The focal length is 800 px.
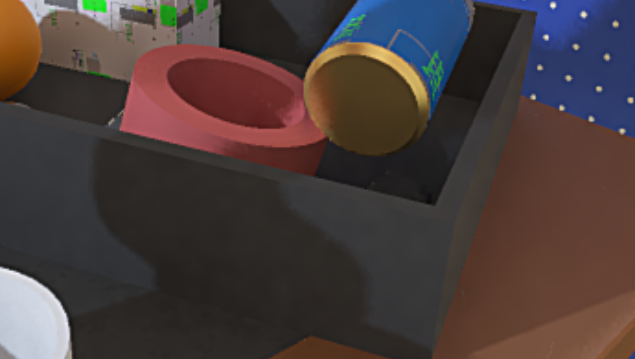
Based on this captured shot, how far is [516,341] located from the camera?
36.6 centimetres

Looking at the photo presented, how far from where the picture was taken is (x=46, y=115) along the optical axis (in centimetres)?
36.5

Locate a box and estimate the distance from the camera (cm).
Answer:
(113,2), 55.1 cm

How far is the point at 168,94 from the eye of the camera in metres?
0.403

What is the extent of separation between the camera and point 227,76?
18.39 inches

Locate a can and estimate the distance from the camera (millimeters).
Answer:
(391, 57), 378 millimeters

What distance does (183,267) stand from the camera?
369 mm

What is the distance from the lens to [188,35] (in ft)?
1.845

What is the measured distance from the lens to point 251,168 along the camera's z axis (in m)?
0.336

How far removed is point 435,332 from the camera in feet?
1.108
